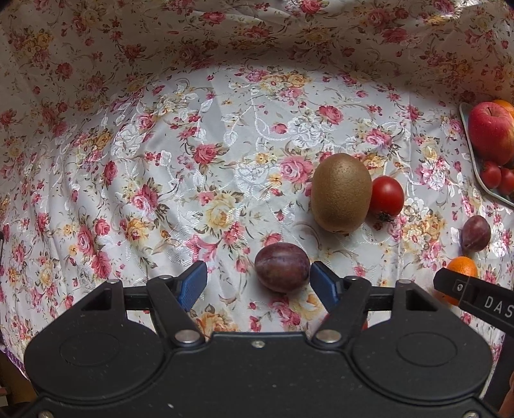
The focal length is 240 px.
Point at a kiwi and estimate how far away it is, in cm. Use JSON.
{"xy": [341, 192], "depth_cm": 15.1}
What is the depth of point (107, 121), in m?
0.237
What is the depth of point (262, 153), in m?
0.208
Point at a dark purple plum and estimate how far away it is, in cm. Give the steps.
Location: (282, 267)
Edge pixels: (277, 292), (286, 242)
Span in the image = √((286 − 277)² + (292 − 242)²) = 51 px
True span ≈ 3.4 cm
Depth = focal length × true span / span in the image = 240 × 3.4 / 51 = 16.0 cm
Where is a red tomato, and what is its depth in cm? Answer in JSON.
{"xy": [387, 196], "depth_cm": 16.7}
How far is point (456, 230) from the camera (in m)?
0.180
